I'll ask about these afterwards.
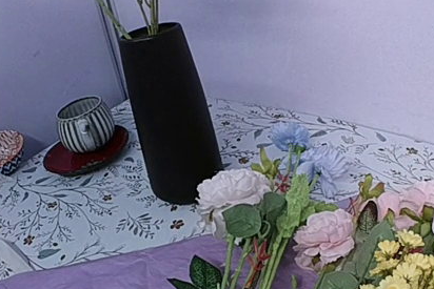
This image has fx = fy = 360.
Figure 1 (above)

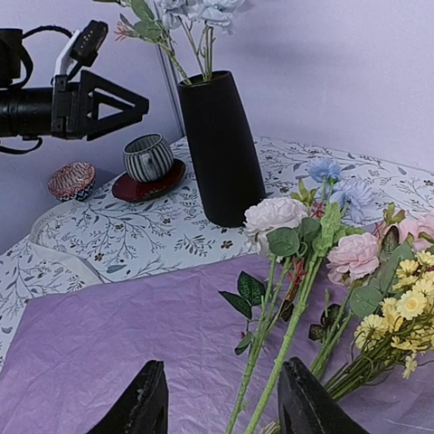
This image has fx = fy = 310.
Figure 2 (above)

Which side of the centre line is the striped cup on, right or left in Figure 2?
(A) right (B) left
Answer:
B
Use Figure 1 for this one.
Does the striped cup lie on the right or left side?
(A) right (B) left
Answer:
B
